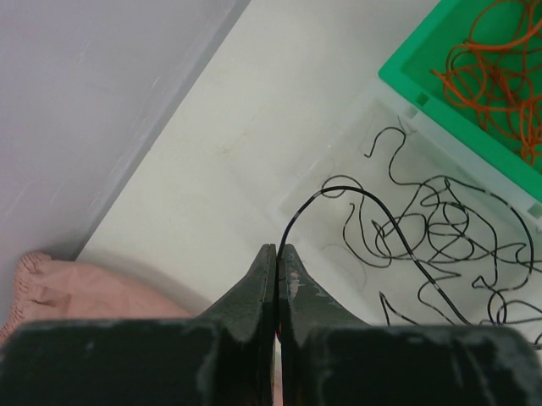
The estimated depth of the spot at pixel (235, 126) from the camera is 37.7cm.
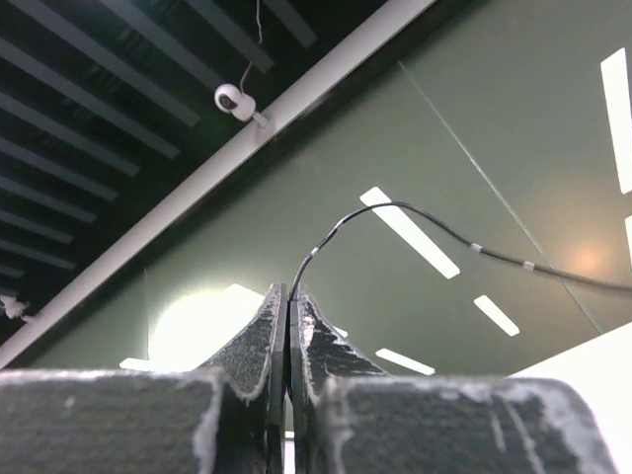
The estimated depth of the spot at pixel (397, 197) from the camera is 140.1cm.
